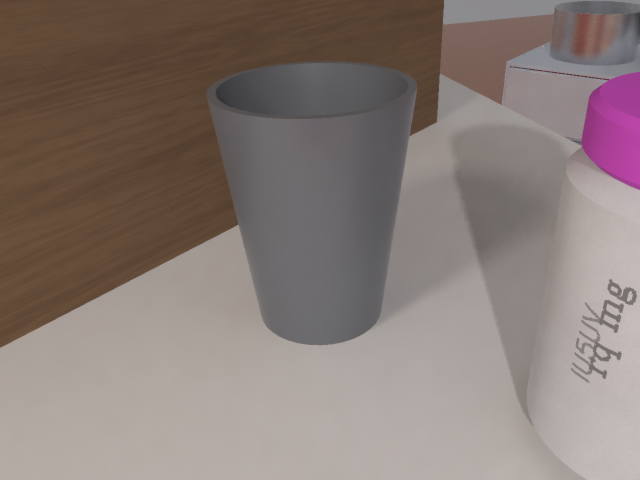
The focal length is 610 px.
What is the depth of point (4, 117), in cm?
21.3
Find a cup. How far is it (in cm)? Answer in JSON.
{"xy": [315, 188], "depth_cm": 19.1}
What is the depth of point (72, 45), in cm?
22.4
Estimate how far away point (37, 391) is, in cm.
21.5
